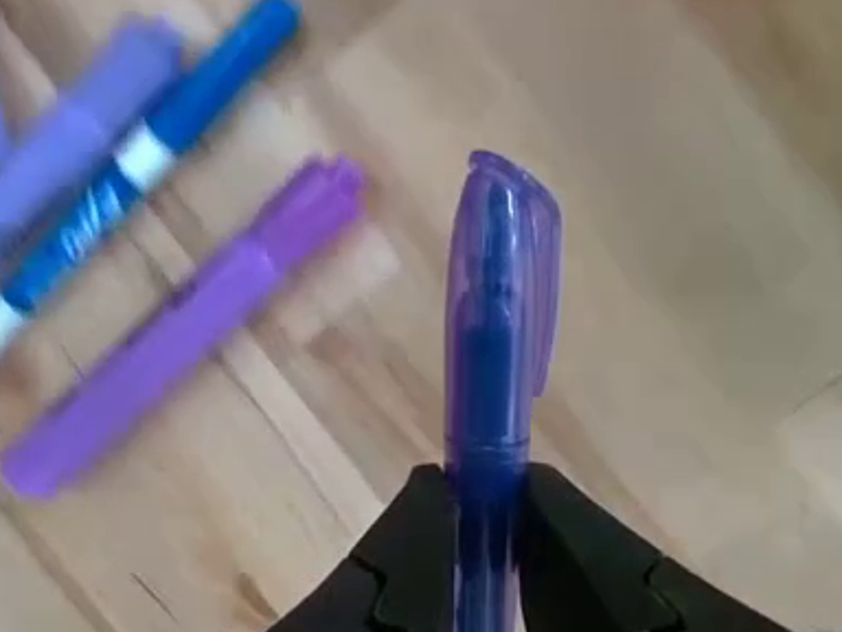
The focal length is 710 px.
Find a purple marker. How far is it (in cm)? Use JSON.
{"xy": [308, 213], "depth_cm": 16.9}
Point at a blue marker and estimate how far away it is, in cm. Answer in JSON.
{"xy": [161, 139], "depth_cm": 17.5}
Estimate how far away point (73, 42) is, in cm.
18.6
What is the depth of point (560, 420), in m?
0.177
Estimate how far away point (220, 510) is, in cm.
19.3
